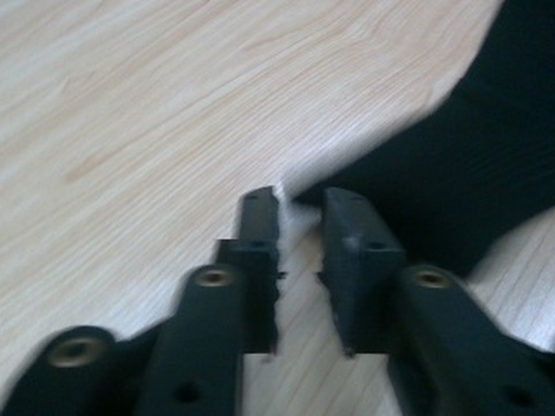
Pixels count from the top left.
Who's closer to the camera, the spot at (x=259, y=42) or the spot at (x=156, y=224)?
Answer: The spot at (x=156, y=224) is nearer the lens.
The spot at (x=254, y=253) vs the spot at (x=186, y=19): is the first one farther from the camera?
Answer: no
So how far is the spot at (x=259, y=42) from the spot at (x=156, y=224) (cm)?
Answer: About 12.5cm apart.
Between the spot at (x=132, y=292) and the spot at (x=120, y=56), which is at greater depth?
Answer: the spot at (x=120, y=56)
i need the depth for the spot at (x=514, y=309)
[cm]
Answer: It's roughly 12.8cm from the lens.
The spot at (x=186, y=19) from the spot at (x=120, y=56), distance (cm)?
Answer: Roughly 4.8cm in a straight line.
